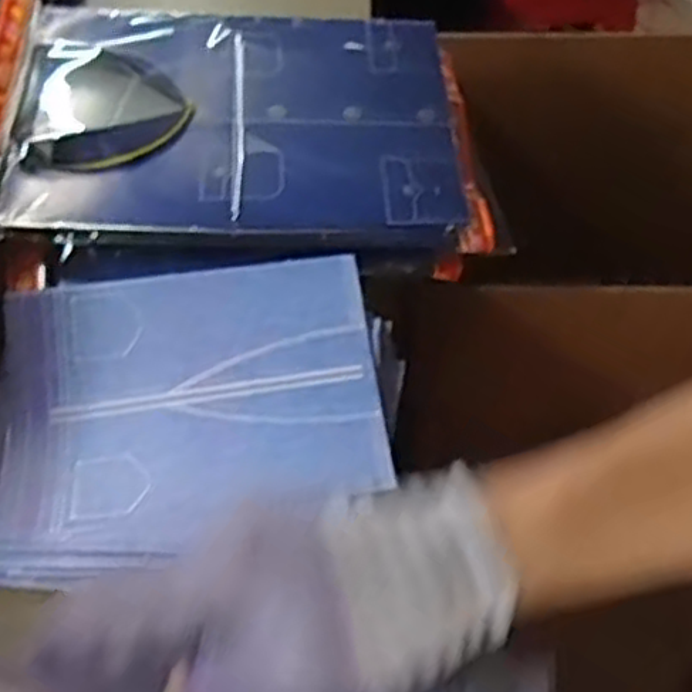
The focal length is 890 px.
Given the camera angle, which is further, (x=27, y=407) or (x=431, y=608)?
(x=27, y=407)

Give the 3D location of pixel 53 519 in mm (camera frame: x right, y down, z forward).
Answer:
(-204, 120, 633)

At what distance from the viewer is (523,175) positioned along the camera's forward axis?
128.8 cm

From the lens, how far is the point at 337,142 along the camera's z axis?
2.634ft

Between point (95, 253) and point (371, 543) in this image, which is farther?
point (95, 253)

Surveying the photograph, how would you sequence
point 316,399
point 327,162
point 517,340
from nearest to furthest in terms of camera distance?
point 316,399
point 327,162
point 517,340

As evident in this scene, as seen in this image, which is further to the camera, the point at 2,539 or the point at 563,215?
the point at 563,215

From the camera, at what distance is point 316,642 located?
0.279m

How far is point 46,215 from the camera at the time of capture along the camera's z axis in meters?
0.727

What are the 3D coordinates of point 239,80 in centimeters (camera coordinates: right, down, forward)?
(-10.0, -24.9, 82.4)

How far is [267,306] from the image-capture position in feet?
2.344

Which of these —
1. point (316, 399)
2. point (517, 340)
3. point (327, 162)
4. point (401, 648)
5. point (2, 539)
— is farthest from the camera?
point (517, 340)

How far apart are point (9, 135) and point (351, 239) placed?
1.009ft

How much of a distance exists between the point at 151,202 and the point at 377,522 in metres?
0.518

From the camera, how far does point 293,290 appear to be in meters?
0.720

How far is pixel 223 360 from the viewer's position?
0.702m

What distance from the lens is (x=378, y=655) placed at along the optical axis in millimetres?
277

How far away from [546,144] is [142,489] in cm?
83.8

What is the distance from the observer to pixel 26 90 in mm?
790

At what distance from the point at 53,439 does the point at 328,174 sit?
315mm

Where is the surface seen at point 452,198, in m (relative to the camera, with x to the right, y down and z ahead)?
(0.092, -0.128, 0.764)

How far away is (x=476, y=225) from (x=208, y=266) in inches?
9.01

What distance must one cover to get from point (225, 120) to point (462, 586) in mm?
602
